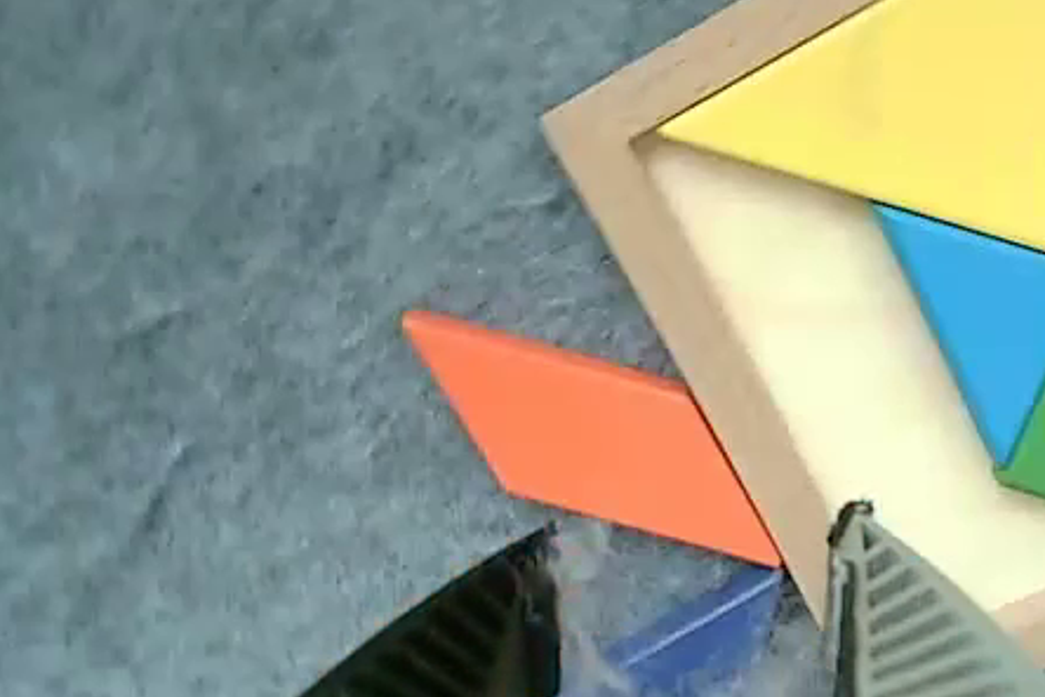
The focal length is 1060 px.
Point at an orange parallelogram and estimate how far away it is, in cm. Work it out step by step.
Pixel: (580, 434)
Edge pixels: (570, 510), (611, 365)
Span in pixels = √((611 - 570)² + (510 - 365)²) = 151 px
Physical span ≈ 2.6 cm
Depth = focal length × physical span / span in pixels = 1060 × 2.6 / 151 = 18.3 cm
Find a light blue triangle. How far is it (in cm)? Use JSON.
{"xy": [999, 300], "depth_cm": 16.2}
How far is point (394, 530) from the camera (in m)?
0.192
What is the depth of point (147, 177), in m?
0.175
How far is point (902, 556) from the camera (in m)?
0.115
